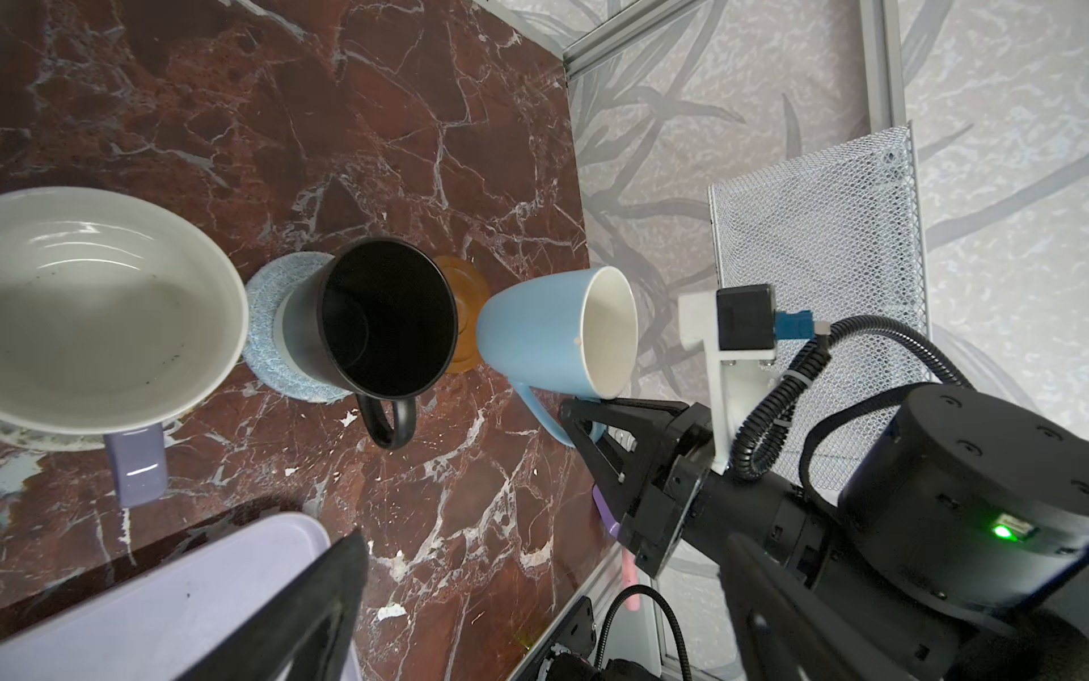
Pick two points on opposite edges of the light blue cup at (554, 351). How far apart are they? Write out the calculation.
Real span ≈ 11.0 cm
Edges: (514, 388), (629, 284)
Span in pixels = √((629 − 514)² + (388 − 284)²) = 155 px
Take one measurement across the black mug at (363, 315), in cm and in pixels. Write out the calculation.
Real span ≈ 8.9 cm
Edges: (316, 272), (436, 381)
Span in pixels = √((436 − 316)² + (381 − 272)²) = 162 px
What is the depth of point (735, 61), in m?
0.517
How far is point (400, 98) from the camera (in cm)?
35.8
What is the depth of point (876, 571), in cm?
16.7
